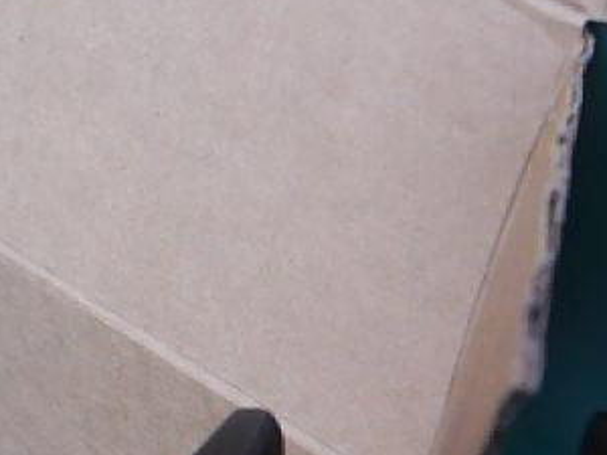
<question>How far is the spot at 330,132 away from the spot at 128,158, in cm? A rough figure will do.</question>
<answer>6cm</answer>
<question>Find the real distance, not the image one, between the spot at 268,300 and the spot at 381,215. Report lengths in cm. A rough figure will do.</question>
<answer>4cm</answer>
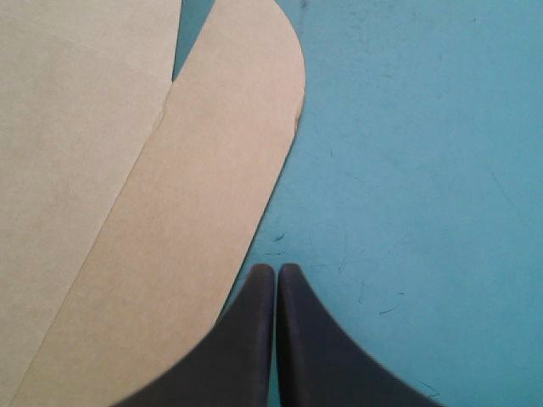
<question>How far is the spot at 420,140 away from the spot at 227,67, in cm? A rough figure will do.</question>
<answer>15cm</answer>
<question>Find the real distance, not the image one, between the spot at 528,275 and the spot at 240,320. Report lengths in cm. A rough figure will do.</question>
<answer>26cm</answer>
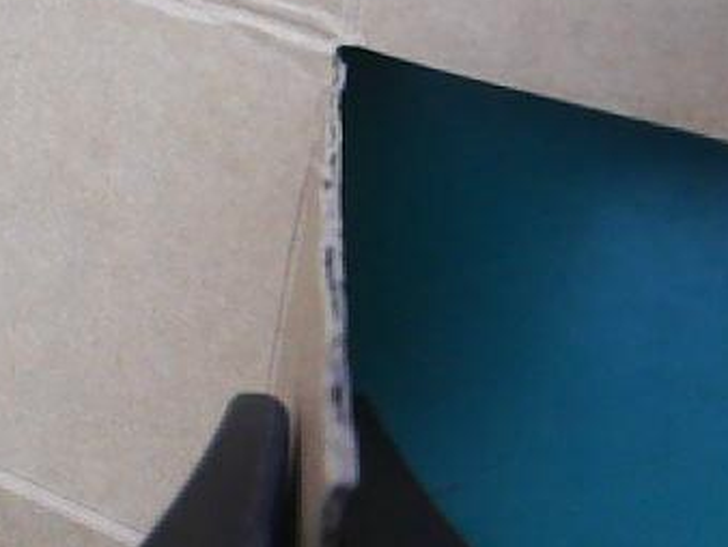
<question>How far is the spot at 696,425 away from the spot at 490,395, in cm? A rough figure will do.</question>
<answer>3cm</answer>
<question>Find the real distance, not the image one, between the spot at 67,397 and the spot at 464,93. Report lengths in cm. A rough figure will do.</question>
<answer>11cm</answer>
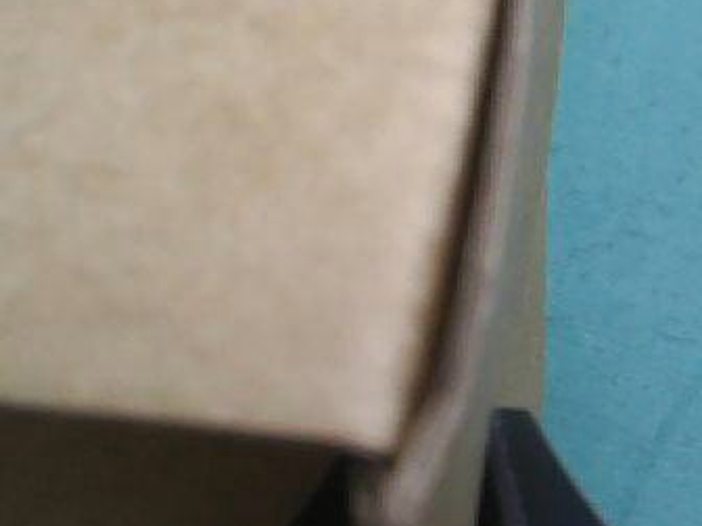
<question>How far is the spot at 489,476 away from the spot at 700,67, in cm? A rough figure will do.</question>
<answer>21cm</answer>
<question>Find the real distance, not the image one, between the spot at 569,276 and the spot at 565,186. Report lengths in cm. A rough figure will do.</question>
<answer>3cm</answer>
